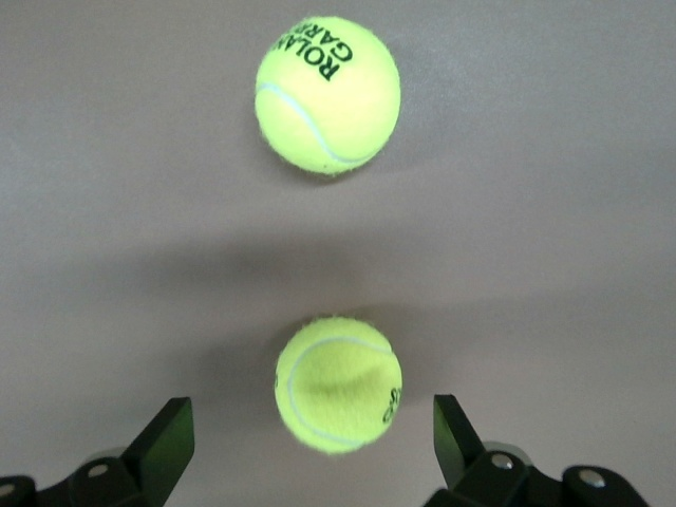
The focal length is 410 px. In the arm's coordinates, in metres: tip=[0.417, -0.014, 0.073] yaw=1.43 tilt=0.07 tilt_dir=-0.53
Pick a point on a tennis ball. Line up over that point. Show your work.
Tennis ball: at (339, 372)
Going straight down, the gripper lands at: (318, 370)
Offset right in the picture: about 0.010 m
Offset up in the picture: about -0.001 m
Picture right, in the arm's axes = (cos(yaw), sin(yaw)) = (cos(1.43), sin(1.43)) = (0.140, 0.990)
Picture up, in the arm's axes = (-sin(yaw), cos(yaw)) = (-0.990, 0.140)
Move = offset right * picture right + offset up * picture up = 0.010 * (0.140, 0.990) + (-0.001) * (-0.990, 0.140) = (0.002, 0.010) m
Goal = tip + move = (0.417, -0.014) + (0.002, 0.010) = (0.419, -0.004) m
Distance to move = sqrt(0.002^2 + 0.010^2) = 0.010 m
Already lined up (within 0.02 m)? 0.010 < 0.02, so yes
